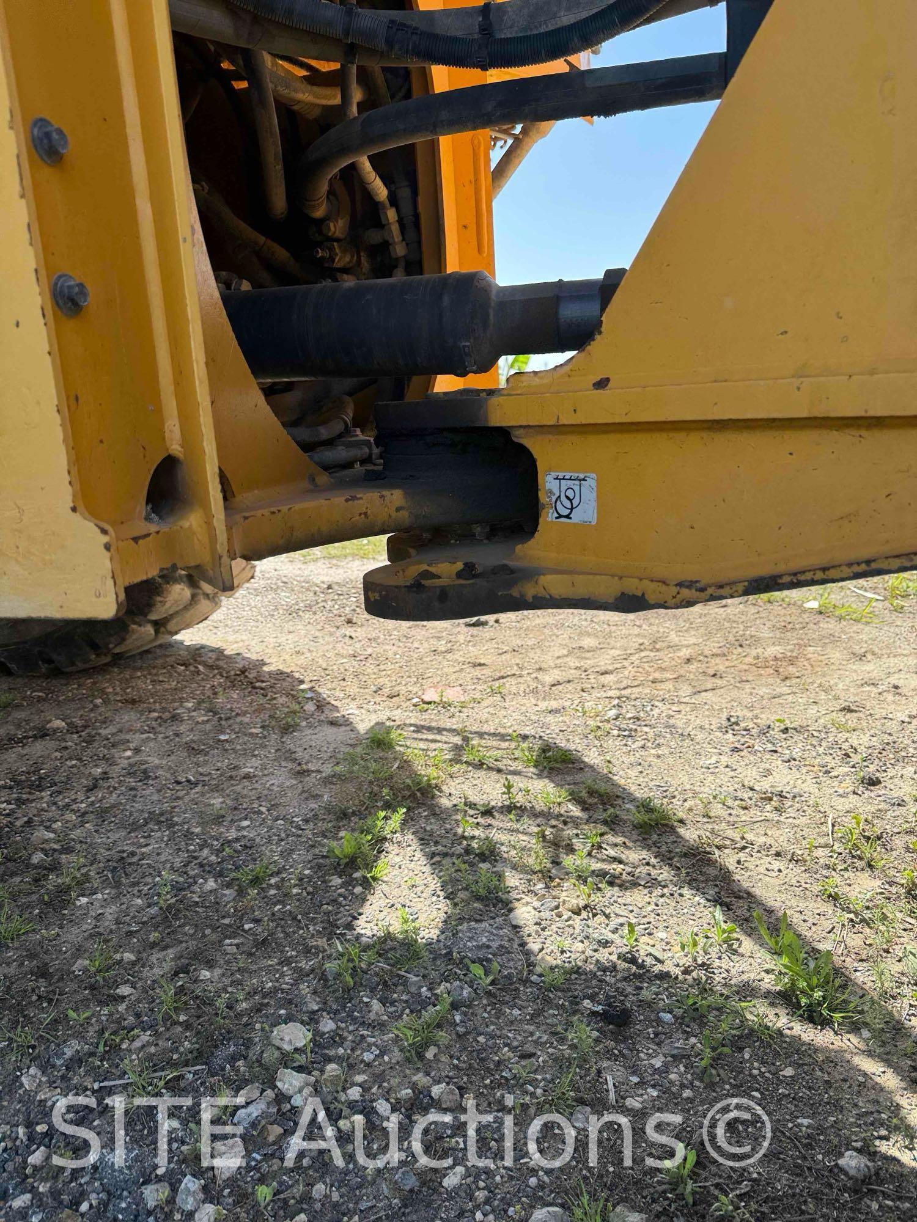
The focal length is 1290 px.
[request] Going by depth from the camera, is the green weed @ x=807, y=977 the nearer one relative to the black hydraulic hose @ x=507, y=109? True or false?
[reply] true
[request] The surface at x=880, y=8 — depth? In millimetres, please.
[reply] Roughly 1403 mm.
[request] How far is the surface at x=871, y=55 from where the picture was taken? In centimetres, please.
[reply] It's 141.4 cm away.
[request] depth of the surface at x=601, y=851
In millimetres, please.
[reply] Roughly 1876 mm.
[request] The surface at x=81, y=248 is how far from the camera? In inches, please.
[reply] It's about 56.9 in away.
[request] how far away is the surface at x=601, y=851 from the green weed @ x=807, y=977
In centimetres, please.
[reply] roughly 39.5 cm
